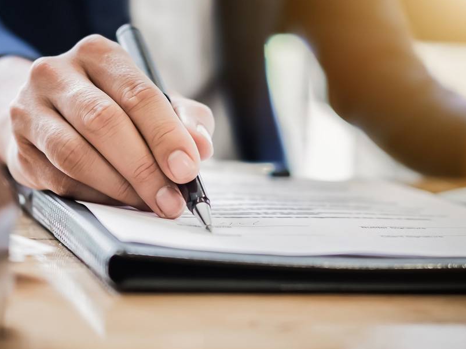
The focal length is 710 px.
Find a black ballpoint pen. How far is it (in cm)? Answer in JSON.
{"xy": [149, 70], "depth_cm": 38.3}
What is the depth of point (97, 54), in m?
0.360
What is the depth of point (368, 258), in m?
0.276
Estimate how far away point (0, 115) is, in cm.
41.2
